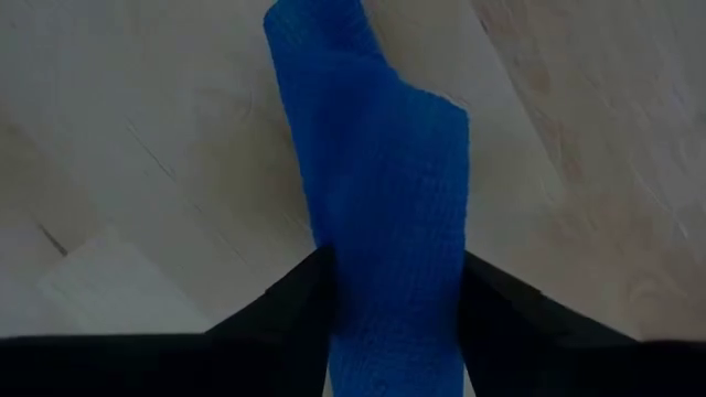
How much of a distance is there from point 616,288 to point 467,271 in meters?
0.075

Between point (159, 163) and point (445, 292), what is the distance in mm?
91

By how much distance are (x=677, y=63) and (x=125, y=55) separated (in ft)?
0.503

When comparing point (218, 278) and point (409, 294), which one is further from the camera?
point (218, 278)

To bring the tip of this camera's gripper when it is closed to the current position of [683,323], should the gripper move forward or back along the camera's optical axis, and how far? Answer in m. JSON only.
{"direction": "forward", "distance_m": 0.021}

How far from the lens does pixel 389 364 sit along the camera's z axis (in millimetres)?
87

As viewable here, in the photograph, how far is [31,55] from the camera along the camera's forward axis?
98 mm

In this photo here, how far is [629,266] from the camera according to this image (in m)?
0.121

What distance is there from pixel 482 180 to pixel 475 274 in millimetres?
37

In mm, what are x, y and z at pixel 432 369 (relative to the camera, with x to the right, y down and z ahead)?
(18, 41, 87)

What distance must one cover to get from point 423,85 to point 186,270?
9.7cm

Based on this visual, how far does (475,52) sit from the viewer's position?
0.098 metres

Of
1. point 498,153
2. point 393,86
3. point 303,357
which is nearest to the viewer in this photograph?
point 303,357

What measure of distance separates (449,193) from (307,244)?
2.11 inches

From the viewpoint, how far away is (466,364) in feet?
0.289

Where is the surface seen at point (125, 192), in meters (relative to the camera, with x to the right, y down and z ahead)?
(-0.073, -0.003, 0.112)

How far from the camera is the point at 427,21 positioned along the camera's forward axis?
0.314 feet

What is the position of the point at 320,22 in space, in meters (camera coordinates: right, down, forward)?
(-0.010, -0.046, 0.093)

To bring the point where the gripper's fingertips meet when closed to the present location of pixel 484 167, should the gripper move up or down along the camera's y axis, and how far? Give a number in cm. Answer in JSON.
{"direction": "up", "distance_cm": 2.9}

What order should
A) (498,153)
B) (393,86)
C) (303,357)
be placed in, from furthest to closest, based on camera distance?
(498,153), (393,86), (303,357)

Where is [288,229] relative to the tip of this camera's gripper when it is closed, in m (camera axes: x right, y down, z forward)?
(-0.033, -0.009, 0.007)

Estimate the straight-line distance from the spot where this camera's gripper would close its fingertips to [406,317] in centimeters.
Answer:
2.6

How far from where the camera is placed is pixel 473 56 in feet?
0.324

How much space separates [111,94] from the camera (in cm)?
10.2

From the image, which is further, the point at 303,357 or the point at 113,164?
the point at 113,164

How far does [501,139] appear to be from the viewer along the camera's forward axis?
10.7 cm

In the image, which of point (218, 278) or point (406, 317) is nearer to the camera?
point (406, 317)
